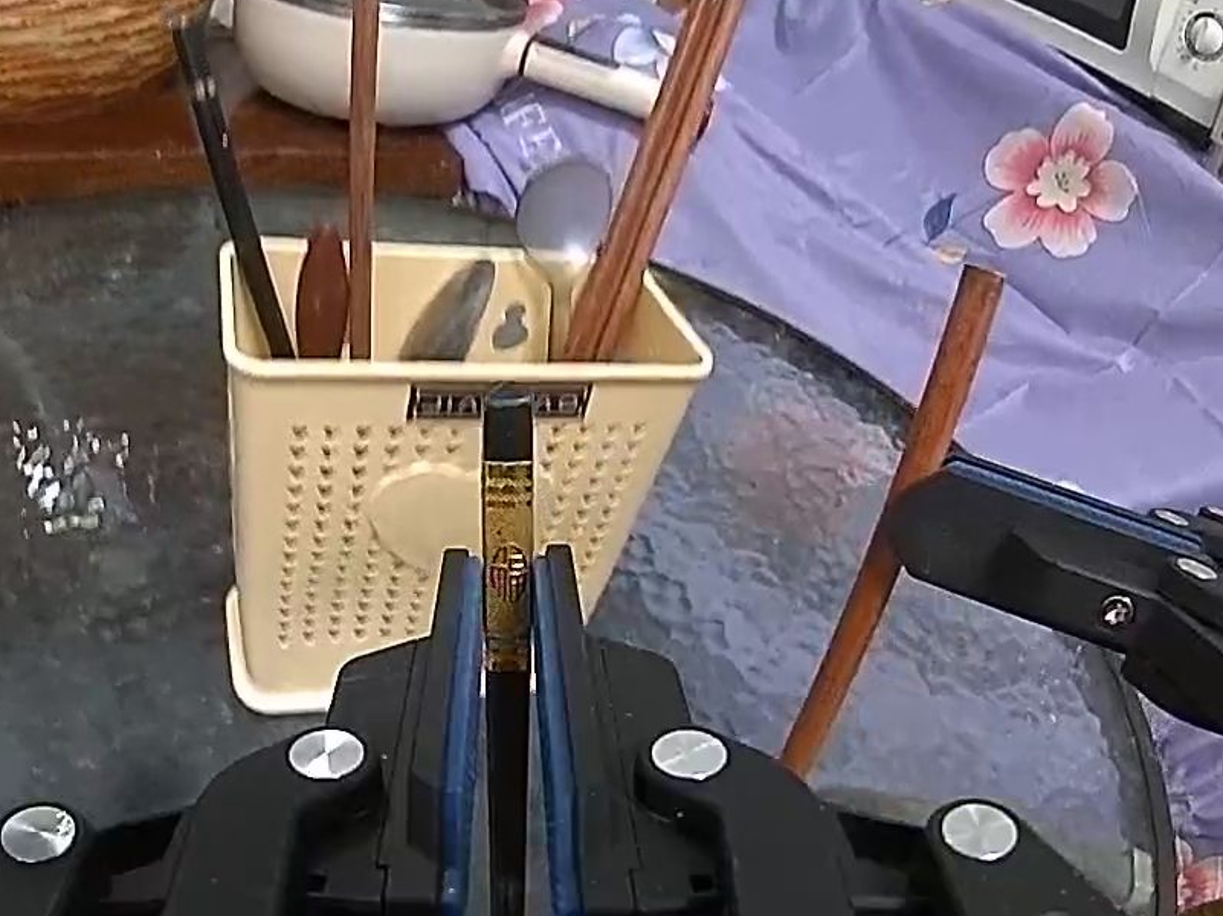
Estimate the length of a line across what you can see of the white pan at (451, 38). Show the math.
Physical size ≈ 34.1 cm
Edge pixels: (234, 21), (606, 64)
Apparent size = √((606 - 234)² + (64 - 21)²) = 374 px
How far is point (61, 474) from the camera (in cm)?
39.3
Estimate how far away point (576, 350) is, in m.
0.324
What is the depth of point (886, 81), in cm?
96.5
